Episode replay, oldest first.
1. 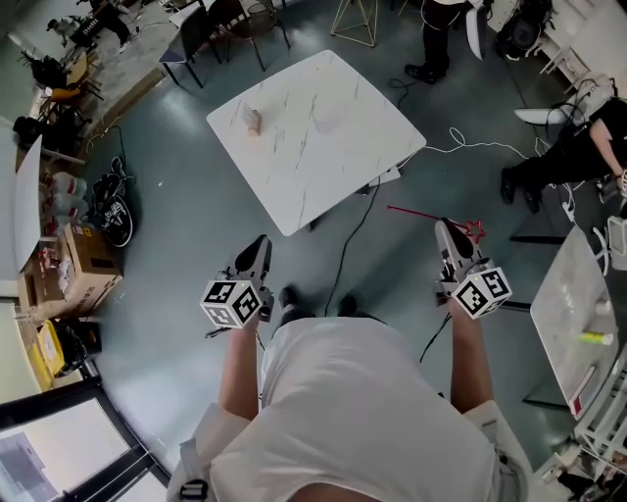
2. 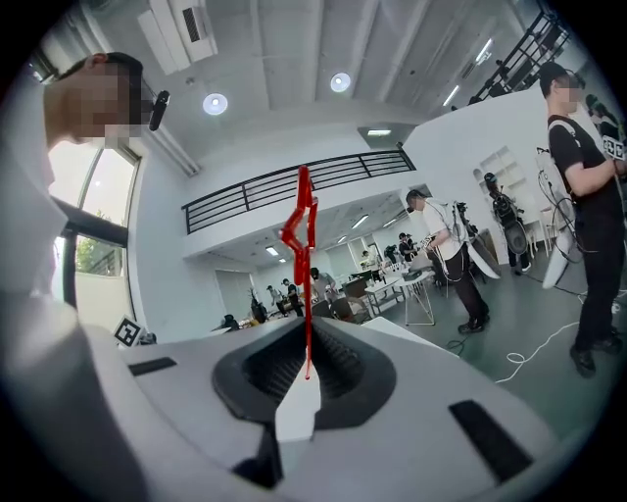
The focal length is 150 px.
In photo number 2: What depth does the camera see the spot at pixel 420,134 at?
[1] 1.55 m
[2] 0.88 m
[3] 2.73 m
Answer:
3
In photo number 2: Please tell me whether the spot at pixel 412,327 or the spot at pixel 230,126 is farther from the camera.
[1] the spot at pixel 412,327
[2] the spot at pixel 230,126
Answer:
2
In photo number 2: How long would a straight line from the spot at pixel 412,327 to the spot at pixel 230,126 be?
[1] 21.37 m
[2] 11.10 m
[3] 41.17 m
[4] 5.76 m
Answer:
4
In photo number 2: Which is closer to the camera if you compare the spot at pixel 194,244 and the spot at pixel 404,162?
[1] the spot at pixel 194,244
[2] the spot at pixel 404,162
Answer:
1
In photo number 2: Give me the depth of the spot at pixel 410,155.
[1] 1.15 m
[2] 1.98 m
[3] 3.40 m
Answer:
3
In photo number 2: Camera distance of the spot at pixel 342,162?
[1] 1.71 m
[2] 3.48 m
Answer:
2
